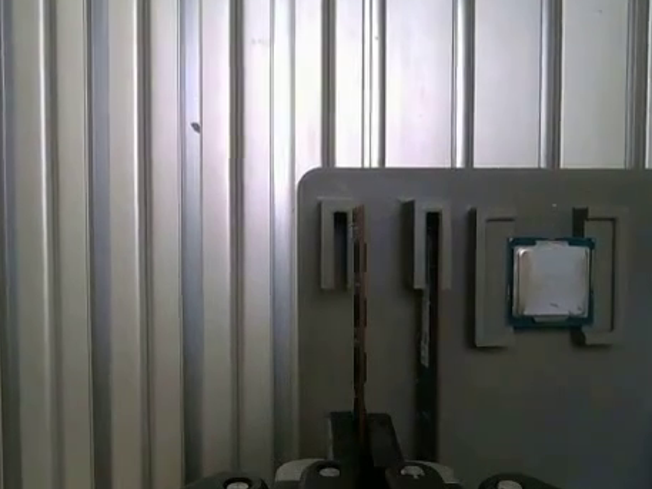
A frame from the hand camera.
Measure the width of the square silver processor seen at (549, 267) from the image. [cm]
3.2
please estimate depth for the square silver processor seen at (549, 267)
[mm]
230
